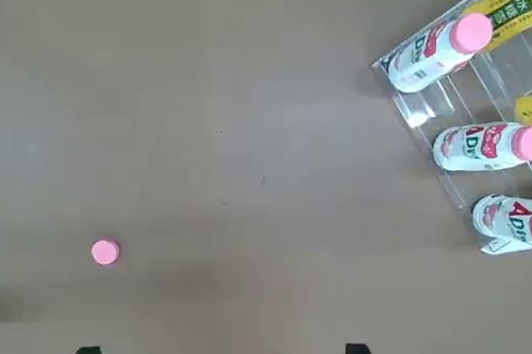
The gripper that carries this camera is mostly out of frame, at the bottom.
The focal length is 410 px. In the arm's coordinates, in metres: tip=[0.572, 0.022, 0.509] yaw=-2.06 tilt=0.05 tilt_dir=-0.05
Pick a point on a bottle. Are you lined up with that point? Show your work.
Bottle: pixel (442, 48)
Where the gripper would land: (252, 215)
Offset right in the image ~ 0.218 m
Offset up in the image ~ 0.206 m
Image right, in the arm's axes = (cos(yaw), sin(yaw)) = (cos(-2.06), sin(-2.06)) = (-0.470, -0.883)
Image up, in the arm's axes = (-sin(yaw), cos(yaw)) = (0.883, -0.470)
Move = offset right * image right + offset up * image up = 0.218 * (-0.470, -0.883) + 0.206 * (0.883, -0.470) = (0.079, -0.289) m
Goal = tip + move = (0.572, 0.022) + (0.079, -0.289) = (0.651, -0.267) m
Length of the move = sqrt(0.079**2 + (-0.289)**2) = 0.300 m
Lined up (within 0.02 m)? 0.300 >= 0.02, so no
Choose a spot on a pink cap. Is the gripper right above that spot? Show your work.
Pink cap: pixel (472, 31)
Where the gripper would land: (252, 215)
Offset right in the image ~ 0.237 m
Offset up in the image ~ 0.215 m
Image right, in the arm's axes = (cos(yaw), sin(yaw)) = (cos(-2.06), sin(-2.06)) = (-0.470, -0.883)
Image up, in the arm's axes = (-sin(yaw), cos(yaw)) = (0.883, -0.470)
Move = offset right * image right + offset up * image up = 0.237 * (-0.470, -0.883) + 0.215 * (0.883, -0.470) = (0.078, -0.310) m
Goal = tip + move = (0.572, 0.022) + (0.078, -0.310) = (0.650, -0.288) m
Length of the move = sqrt(0.078**2 + (-0.310)**2) = 0.320 m
Lined up (within 0.02 m)? 0.320 >= 0.02, so no
